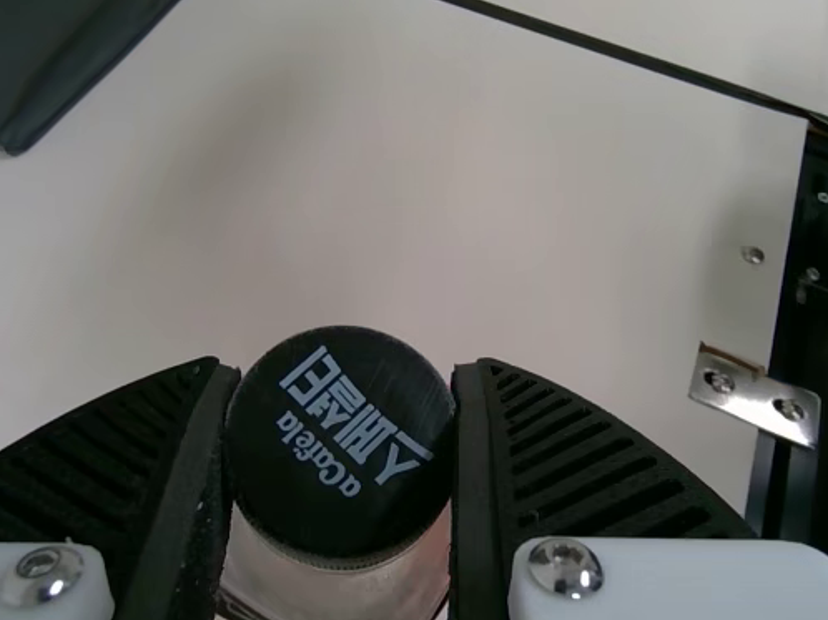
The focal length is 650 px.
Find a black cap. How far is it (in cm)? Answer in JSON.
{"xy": [338, 418], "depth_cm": 10.7}
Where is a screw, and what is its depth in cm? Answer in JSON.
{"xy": [719, 379], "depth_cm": 35.9}
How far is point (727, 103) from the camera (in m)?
0.471
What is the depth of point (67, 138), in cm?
40.5
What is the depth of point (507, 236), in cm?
39.5
